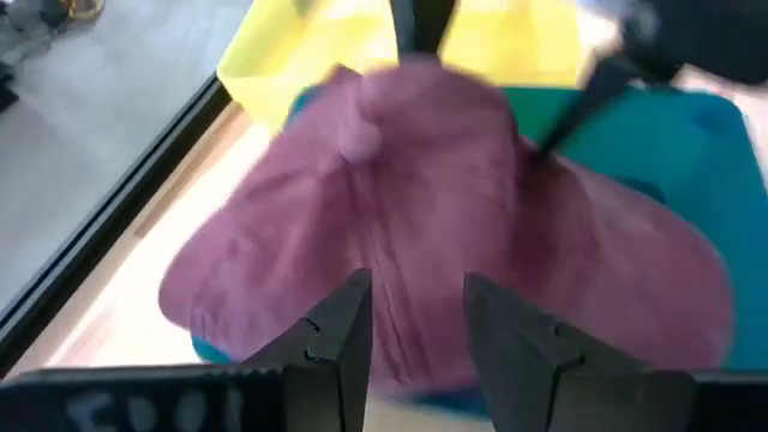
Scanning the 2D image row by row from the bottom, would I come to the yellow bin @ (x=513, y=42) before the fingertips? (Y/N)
N.
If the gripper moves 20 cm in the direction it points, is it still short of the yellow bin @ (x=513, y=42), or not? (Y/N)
Y.
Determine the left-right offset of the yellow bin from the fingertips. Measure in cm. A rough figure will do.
Close to 10 cm right.
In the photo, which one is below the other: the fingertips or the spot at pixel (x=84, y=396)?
The spot at pixel (x=84, y=396) appears below the fingertips in the photo.
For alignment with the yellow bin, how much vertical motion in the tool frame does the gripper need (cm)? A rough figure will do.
It's 9 cm up.
